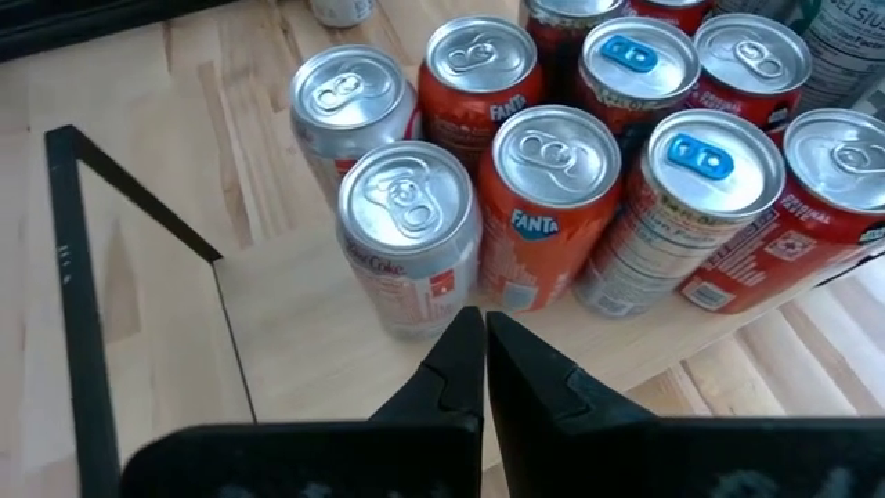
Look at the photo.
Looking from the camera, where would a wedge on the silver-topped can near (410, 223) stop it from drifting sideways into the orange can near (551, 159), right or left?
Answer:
right
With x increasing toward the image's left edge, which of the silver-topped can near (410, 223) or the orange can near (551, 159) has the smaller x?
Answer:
the orange can
